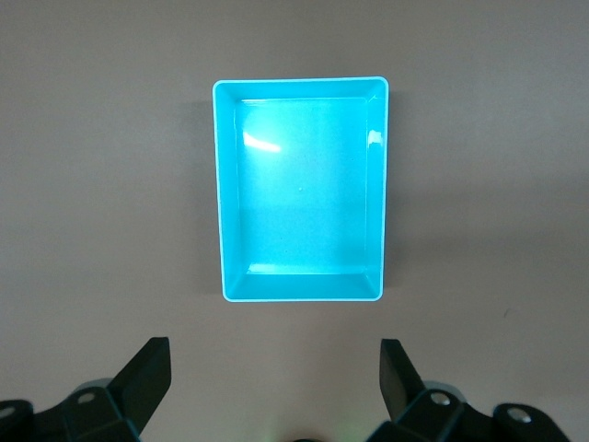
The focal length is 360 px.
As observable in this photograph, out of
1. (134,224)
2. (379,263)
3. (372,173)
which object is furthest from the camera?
(134,224)

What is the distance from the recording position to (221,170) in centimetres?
51.5

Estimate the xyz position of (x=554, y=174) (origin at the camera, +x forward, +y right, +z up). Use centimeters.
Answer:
(59.8, 43.5, 8.5)

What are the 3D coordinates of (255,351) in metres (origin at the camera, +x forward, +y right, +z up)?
(0.667, -0.079, -0.237)

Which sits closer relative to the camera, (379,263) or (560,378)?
(379,263)

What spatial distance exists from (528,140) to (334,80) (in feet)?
1.165

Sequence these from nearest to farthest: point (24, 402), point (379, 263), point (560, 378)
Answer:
point (24, 402), point (379, 263), point (560, 378)

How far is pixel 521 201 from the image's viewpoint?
60.7cm

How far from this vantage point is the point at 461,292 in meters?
0.639

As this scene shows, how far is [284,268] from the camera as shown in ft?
2.088

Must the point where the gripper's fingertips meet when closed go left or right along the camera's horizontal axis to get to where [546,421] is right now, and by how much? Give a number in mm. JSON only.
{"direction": "right", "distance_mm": 77}

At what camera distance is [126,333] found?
66.4 cm

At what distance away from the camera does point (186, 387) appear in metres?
0.684

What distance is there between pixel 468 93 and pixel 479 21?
0.108m

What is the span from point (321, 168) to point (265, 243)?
162 mm

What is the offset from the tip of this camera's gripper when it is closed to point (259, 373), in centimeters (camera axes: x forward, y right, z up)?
(51.1, -6.1, -22.0)

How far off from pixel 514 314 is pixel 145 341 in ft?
2.245

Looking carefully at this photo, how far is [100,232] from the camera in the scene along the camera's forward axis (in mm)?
629

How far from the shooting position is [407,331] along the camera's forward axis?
65.5cm

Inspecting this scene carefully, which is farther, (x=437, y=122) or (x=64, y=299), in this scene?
(x=64, y=299)

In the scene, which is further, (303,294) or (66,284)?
(66,284)

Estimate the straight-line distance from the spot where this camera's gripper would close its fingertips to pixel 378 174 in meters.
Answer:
0.415

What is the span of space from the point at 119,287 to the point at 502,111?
729 millimetres

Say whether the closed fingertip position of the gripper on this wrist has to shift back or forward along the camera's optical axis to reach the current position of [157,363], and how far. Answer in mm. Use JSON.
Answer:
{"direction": "back", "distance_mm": 26}

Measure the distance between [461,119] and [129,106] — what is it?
0.550m

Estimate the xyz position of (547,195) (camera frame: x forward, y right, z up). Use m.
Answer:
(0.605, 0.427, 0.050)

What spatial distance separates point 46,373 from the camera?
0.682m
